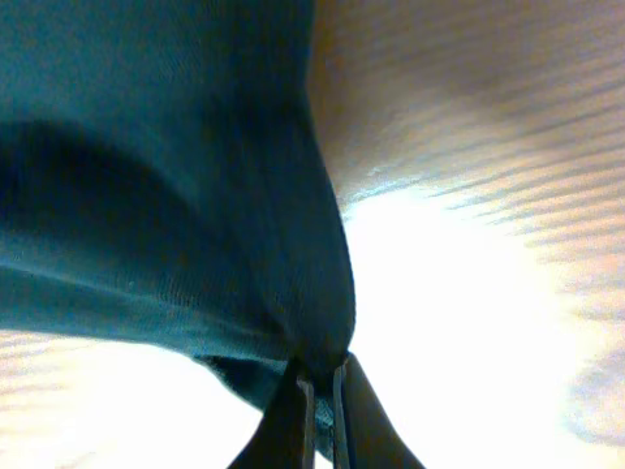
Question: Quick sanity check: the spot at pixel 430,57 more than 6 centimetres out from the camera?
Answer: yes

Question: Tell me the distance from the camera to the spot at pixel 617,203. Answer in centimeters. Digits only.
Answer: 13.2

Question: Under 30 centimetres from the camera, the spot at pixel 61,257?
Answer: yes

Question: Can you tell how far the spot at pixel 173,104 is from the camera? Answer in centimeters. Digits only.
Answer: 13.0

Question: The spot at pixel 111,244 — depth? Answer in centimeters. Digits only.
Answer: 14.7

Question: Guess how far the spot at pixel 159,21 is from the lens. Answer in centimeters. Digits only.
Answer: 12.0

